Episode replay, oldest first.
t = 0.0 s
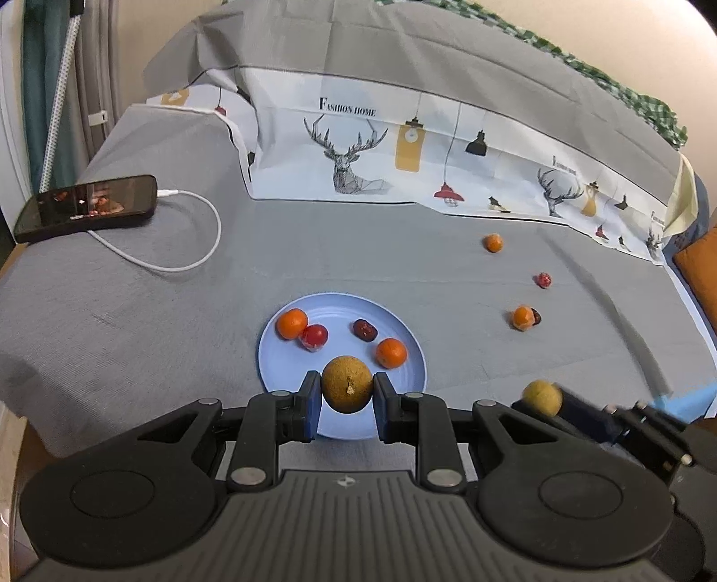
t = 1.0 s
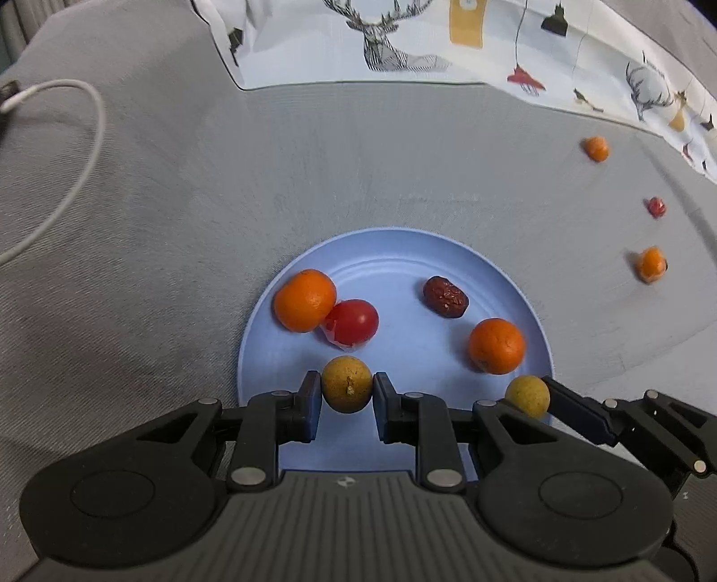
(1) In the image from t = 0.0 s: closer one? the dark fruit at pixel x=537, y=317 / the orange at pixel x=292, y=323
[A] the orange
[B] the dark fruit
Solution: A
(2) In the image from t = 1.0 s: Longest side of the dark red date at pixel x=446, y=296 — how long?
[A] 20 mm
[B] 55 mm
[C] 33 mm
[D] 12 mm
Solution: C
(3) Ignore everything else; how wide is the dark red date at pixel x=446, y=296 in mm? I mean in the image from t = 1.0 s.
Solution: 23 mm
